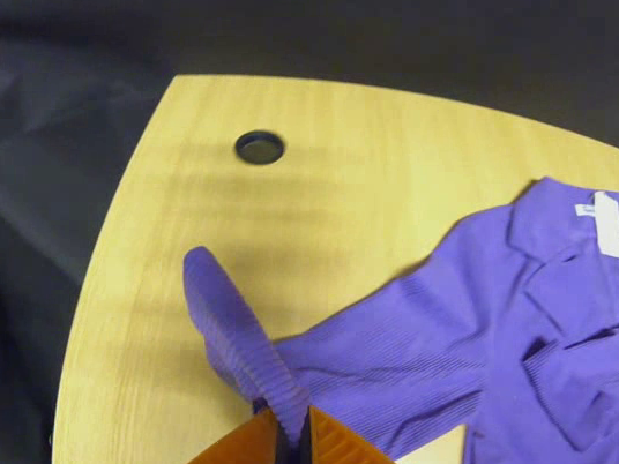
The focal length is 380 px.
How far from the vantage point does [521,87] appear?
397 mm

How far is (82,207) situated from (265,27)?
0.48 m

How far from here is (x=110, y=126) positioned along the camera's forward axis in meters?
0.50

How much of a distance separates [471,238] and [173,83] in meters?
0.43

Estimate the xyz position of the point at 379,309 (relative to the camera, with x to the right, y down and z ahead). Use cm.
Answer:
(6.0, 7.5, 30.6)

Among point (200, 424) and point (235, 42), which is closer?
point (200, 424)

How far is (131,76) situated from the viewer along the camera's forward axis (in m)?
0.44

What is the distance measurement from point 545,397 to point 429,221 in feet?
0.77

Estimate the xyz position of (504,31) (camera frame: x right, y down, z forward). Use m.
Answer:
(0.218, -0.256, 0.312)

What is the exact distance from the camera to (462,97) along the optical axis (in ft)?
1.47

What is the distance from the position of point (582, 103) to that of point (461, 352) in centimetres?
42.8

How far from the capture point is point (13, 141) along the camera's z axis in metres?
0.45

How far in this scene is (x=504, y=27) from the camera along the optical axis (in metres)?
0.30

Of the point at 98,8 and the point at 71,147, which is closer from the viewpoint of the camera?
the point at 98,8

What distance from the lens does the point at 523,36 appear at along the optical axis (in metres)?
0.31

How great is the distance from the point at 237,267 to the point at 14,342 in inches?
26.02

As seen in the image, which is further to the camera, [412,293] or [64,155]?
[64,155]

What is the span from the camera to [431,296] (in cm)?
31.6

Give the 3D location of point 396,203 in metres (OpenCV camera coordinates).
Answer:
(0.091, -0.034, 0.376)

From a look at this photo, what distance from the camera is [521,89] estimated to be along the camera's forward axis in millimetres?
402

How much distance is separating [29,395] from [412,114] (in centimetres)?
96.9
